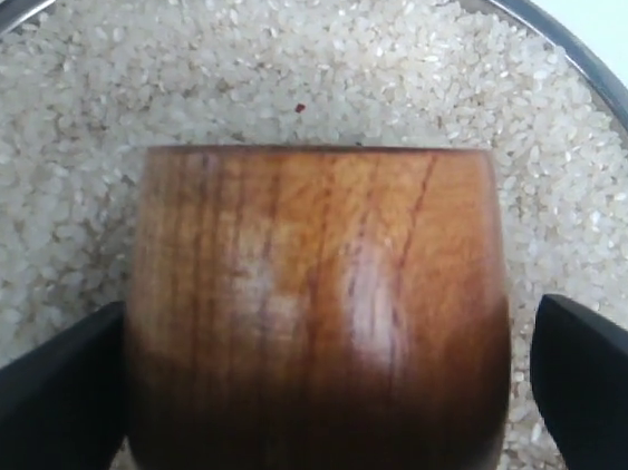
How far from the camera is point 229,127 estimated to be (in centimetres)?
15.0

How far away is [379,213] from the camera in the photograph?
0.239 ft

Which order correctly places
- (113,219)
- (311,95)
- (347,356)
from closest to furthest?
(347,356) < (113,219) < (311,95)

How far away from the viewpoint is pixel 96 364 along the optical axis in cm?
9.4

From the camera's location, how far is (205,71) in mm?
155

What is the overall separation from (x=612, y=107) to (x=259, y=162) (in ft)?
0.456

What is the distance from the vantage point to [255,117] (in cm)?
15.3

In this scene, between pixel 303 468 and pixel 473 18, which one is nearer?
pixel 303 468

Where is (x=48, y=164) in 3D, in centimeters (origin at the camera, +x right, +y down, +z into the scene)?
(-6.7, -1.8, 14.1)

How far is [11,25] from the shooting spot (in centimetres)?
15.1

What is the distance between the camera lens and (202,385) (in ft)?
0.249

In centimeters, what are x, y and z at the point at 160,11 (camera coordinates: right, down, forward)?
(-4.4, -6.3, 15.6)

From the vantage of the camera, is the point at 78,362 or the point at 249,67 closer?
the point at 78,362

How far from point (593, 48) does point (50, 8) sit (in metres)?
0.190

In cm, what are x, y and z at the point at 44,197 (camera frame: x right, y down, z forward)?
(-6.6, -0.9, 13.7)

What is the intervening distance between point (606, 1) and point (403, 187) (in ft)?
0.644

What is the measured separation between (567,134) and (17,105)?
0.154 meters

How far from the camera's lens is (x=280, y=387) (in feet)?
0.241

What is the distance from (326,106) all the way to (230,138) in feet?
0.097

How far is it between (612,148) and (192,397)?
5.76 inches

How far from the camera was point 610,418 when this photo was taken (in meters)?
0.086

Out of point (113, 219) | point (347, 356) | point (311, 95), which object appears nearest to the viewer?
point (347, 356)
